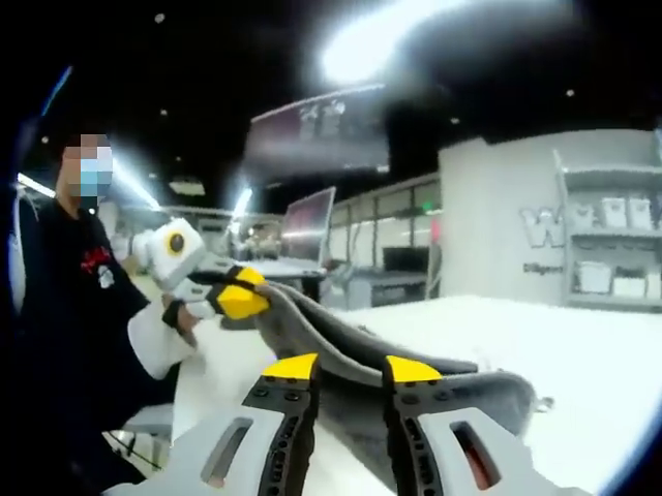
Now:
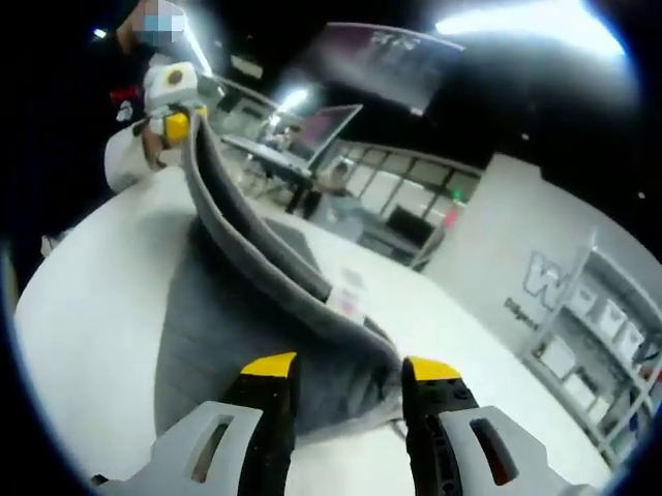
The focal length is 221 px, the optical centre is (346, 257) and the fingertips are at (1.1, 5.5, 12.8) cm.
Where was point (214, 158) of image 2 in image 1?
[314, 308]
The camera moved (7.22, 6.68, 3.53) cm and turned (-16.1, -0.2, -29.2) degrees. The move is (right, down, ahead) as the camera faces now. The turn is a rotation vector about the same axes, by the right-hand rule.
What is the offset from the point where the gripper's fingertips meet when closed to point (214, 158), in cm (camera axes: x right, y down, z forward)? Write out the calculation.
Match in image 1: (314, 308)
Lens distortion: too large to triangulate
Estimated depth ≈ 14.7 cm
Right of the camera ≈ -11.1 cm
Down from the camera ≈ -8.3 cm
Offset = (right, down, depth) - fingertips = (-11.1, -8.3, 14.7) - (1.1, 5.5, 12.8) = (-12.2, -13.8, 1.9) cm
Between the fingers? no
